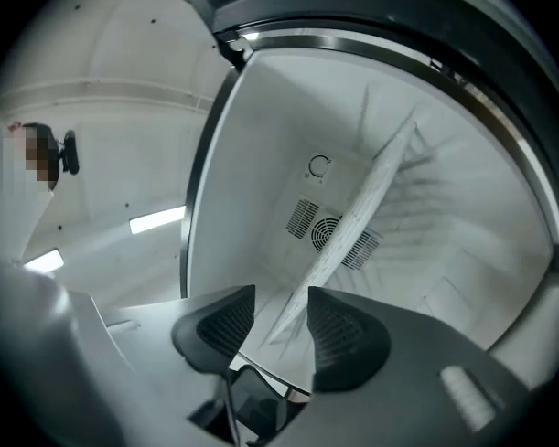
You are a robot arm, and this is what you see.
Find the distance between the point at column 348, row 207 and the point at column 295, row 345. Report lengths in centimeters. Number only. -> 28.4
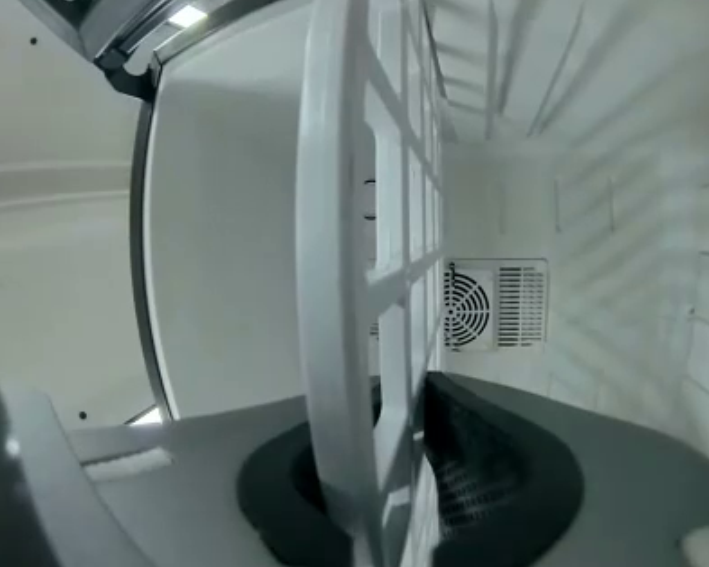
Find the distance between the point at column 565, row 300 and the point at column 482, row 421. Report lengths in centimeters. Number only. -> 24.7
